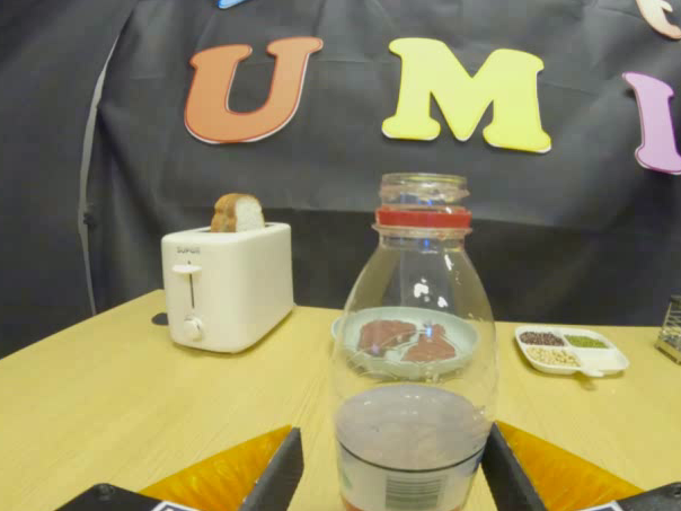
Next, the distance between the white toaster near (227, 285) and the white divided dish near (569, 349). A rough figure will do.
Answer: Roughly 47 cm
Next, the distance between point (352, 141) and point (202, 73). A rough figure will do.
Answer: Roughly 44 cm
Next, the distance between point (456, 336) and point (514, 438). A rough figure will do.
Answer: Roughly 6 cm
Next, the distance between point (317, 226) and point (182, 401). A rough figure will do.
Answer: Roughly 47 cm
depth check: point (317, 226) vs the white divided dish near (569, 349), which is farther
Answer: Point (317, 226)
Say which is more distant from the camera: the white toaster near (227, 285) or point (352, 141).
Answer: Point (352, 141)
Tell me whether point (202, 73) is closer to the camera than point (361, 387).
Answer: Nope
